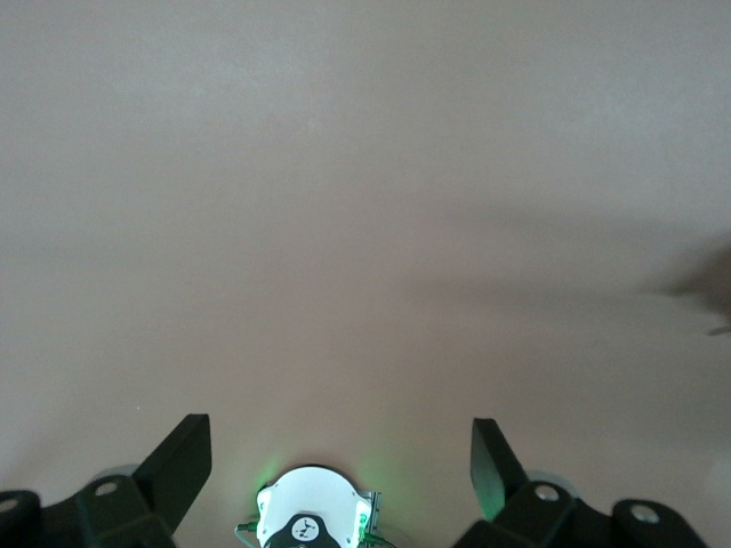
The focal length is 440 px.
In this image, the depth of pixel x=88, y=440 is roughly 27.5 inches.
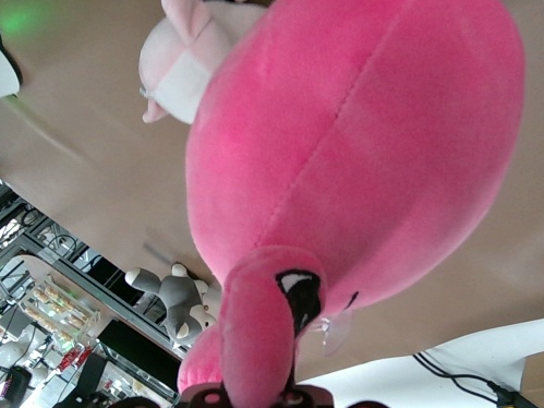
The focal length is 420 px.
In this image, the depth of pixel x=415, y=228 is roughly 6.0 inches.
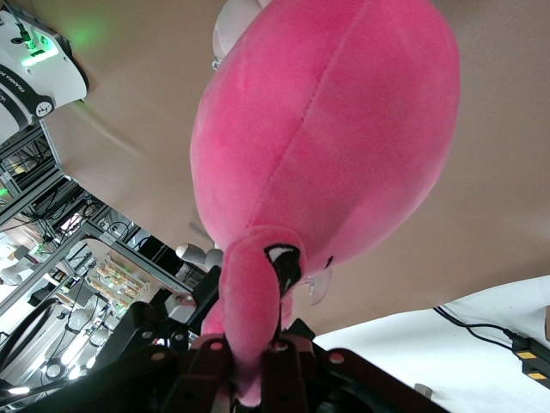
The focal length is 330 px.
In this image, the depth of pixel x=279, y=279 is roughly 4.9 inches.
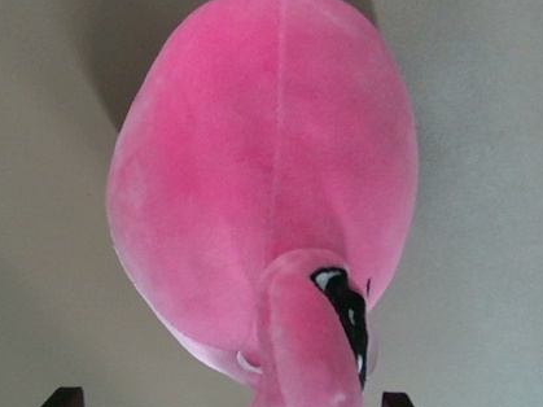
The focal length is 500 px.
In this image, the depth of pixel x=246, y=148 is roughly 6.5 inches.
